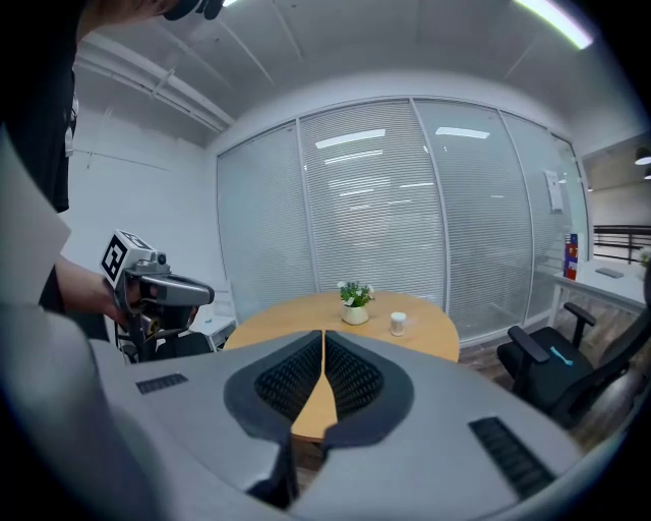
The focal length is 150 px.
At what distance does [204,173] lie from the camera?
1535 mm

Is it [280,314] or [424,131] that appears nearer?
[280,314]

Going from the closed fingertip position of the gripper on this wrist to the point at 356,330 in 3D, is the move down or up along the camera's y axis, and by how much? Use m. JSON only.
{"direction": "down", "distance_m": 0.251}

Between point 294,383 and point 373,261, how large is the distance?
1225 mm

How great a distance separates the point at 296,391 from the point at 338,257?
1.23m

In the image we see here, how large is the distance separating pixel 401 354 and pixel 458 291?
4.886ft

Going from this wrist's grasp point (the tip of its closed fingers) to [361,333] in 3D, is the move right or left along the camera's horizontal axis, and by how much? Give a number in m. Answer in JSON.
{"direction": "right", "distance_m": 0.149}

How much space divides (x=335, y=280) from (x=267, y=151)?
1.47m

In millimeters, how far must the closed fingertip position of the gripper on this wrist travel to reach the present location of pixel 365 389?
55

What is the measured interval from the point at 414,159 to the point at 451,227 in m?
0.64

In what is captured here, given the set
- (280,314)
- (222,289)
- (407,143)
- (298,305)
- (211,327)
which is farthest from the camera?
(222,289)

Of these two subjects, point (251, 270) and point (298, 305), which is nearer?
point (298, 305)

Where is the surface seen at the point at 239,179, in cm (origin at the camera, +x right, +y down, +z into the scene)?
(-94.2, -84.3, 144.3)

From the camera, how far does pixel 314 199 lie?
1286 millimetres

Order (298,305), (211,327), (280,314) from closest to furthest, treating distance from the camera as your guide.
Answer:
(280,314), (298,305), (211,327)

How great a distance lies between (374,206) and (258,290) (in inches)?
53.98

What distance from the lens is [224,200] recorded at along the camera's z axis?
1.51m

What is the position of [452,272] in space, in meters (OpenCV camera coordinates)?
(1.043, 0.128, 1.056)

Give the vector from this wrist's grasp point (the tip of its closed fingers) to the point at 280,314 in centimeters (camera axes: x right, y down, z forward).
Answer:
(-25.4, 28.0, 72.1)

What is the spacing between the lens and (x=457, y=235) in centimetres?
101.8

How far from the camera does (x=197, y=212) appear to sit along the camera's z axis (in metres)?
1.47

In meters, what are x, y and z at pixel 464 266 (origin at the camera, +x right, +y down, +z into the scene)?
(1.154, 0.078, 1.023)

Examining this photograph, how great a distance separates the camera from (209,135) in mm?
1495

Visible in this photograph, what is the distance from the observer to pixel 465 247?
3.308 ft

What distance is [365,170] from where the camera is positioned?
45.56 inches

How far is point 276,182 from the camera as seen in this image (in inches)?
53.32

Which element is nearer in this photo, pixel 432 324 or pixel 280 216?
pixel 432 324
